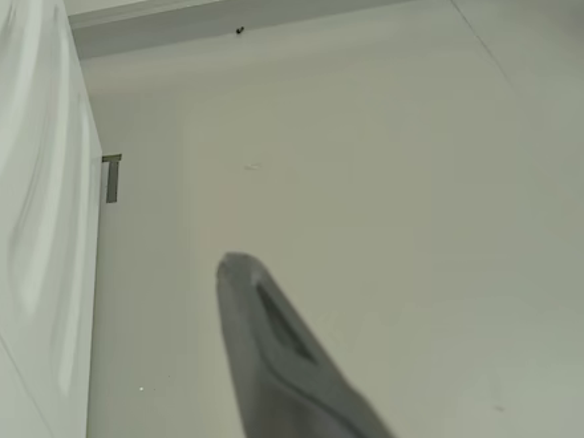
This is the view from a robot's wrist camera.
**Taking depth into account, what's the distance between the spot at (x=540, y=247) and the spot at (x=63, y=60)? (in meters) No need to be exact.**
0.42 m

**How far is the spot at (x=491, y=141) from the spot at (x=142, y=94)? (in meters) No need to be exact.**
0.37 m

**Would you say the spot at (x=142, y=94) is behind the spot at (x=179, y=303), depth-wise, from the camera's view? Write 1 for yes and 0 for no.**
1

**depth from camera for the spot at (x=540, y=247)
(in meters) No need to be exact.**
0.60 m

